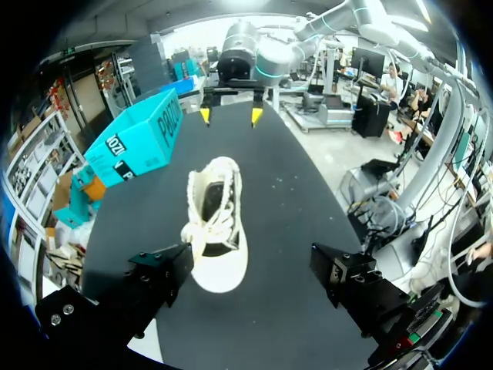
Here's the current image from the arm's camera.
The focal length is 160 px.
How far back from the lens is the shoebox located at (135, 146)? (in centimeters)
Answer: The depth is 35.6 cm.
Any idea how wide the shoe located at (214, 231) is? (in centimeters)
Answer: Around 8.3 cm, I'd say.
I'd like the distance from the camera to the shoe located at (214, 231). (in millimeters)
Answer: 210 mm from the camera.
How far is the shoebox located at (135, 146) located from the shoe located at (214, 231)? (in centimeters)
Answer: About 35.4 cm apart.
